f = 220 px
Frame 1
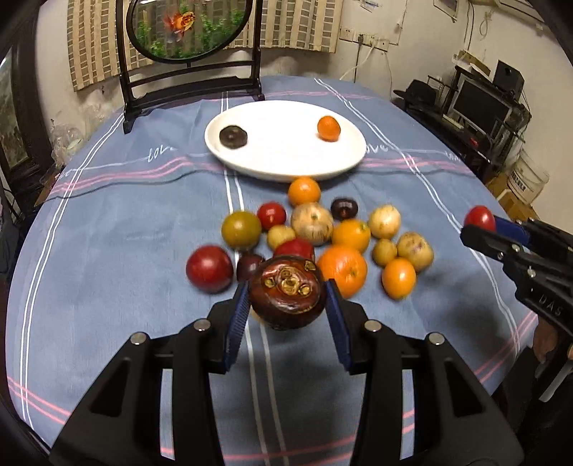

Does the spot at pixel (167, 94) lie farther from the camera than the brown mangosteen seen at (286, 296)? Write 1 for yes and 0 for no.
1
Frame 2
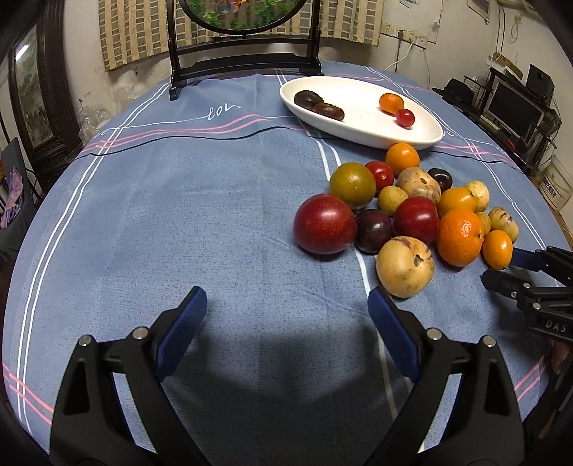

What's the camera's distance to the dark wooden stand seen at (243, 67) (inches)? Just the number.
16.7
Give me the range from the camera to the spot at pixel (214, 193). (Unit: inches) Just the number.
7.3
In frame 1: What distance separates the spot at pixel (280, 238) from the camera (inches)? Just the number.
8.2
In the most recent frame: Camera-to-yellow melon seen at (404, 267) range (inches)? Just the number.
4.6
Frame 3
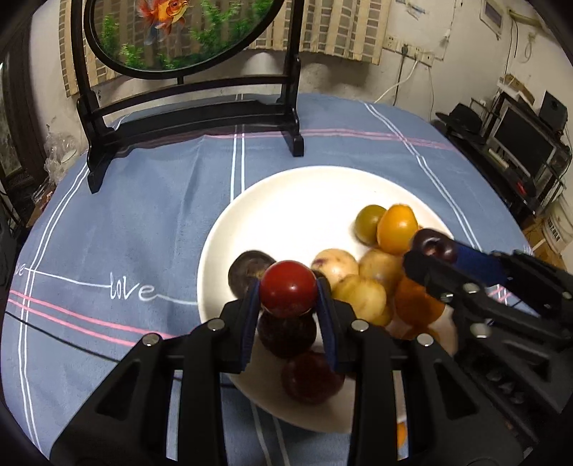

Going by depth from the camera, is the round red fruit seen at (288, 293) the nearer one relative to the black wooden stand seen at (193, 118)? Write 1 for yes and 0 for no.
1
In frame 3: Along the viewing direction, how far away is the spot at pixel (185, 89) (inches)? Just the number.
10.1
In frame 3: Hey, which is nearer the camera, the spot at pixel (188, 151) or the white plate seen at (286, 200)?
white plate seen at (286, 200)
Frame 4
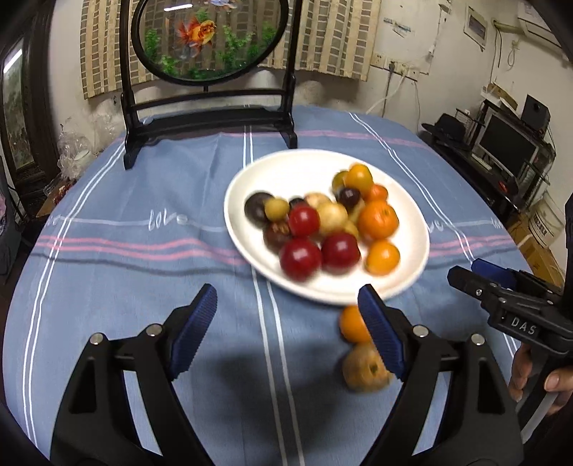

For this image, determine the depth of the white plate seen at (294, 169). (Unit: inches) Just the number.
12.9
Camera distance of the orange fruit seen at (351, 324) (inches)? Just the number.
6.4
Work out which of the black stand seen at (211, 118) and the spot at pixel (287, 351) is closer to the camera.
spot at pixel (287, 351)
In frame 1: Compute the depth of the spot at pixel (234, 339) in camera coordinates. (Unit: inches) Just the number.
3.0
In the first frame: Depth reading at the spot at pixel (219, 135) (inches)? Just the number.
12.3
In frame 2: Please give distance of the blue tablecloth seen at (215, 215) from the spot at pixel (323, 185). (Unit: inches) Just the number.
3.9
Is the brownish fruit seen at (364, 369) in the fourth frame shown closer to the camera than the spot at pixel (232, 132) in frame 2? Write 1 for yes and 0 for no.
1
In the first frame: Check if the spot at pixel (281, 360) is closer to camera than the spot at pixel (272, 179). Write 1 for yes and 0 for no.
1
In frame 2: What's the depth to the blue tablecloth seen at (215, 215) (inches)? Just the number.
6.7
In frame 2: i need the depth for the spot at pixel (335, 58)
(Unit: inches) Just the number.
36.0
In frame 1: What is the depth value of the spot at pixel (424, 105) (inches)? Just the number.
37.3
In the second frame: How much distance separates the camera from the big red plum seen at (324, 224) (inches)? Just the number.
5.1
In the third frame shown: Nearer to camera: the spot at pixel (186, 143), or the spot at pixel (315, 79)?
spot at pixel (186, 143)
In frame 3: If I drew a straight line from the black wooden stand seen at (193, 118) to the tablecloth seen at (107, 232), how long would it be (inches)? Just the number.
8.5
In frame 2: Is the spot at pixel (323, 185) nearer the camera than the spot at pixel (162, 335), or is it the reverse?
spot at pixel (162, 335)
